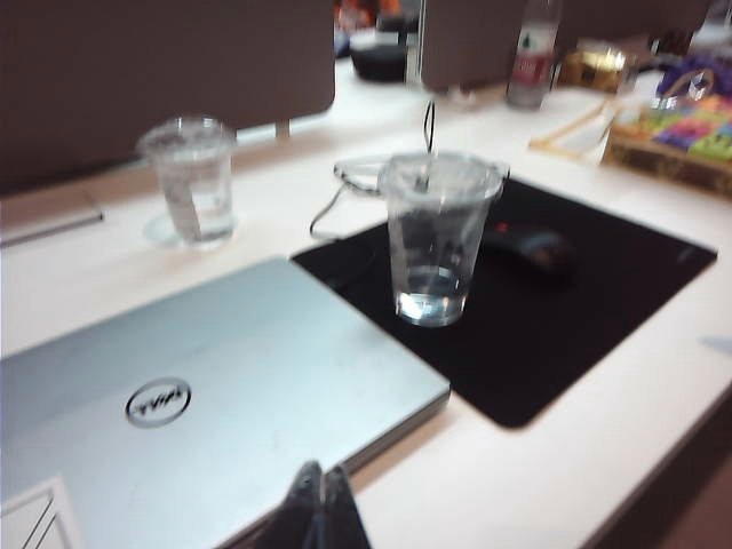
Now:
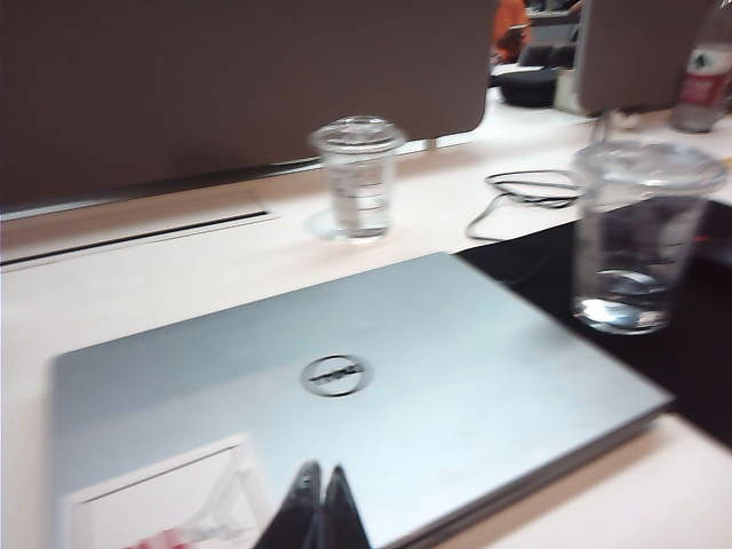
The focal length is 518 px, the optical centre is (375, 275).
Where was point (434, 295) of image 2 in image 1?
[264, 305]
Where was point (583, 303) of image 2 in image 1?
[399, 300]
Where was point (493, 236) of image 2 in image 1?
[336, 231]
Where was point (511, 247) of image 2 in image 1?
[345, 247]
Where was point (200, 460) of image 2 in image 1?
[18, 508]
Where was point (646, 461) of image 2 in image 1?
[433, 442]
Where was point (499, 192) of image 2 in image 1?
[343, 184]
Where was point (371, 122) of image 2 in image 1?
[201, 124]
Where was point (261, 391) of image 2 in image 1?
[81, 429]
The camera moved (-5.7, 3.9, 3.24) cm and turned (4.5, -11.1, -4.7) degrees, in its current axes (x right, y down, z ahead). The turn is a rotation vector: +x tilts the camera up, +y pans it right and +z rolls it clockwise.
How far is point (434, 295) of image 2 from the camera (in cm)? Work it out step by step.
Match in image 1: (264, 305)
Lens distortion: small
Corrected for the turn = (264, 305) rotated by (-4.5, 11.1, 4.7) degrees = (362, 340)
Shift in x = 362 - 434 = -72 px
Pixels from centre = 362 - 375 = -13 px
Depth = (focal length * move right - pixels from centre * move ahead) / shift = (518 * (-5.7) - (-13) * 3.24) / (-72) = (-2952.6 - (-42.12)) / (-72) = -2910.48 / (-72) = 40.4 cm
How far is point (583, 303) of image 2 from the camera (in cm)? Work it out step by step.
Match in image 1: (399, 300)
Lens distortion: small
Corrected for the turn = (399, 300) rotated by (-4.5, 11.1, 4.7) degrees = (498, 349)
Shift in x = 498 - 583 = -85 px
Pixels from centre = 498 - 375 = 123 px
Depth = (focal length * move right - pixels from centre * move ahead) / shift = (518 * (-5.7) - 123 * 3.24) / (-85) = (-2952.6 - 398.52) / (-85) = -3351.12 / (-85) = 39.4 cm
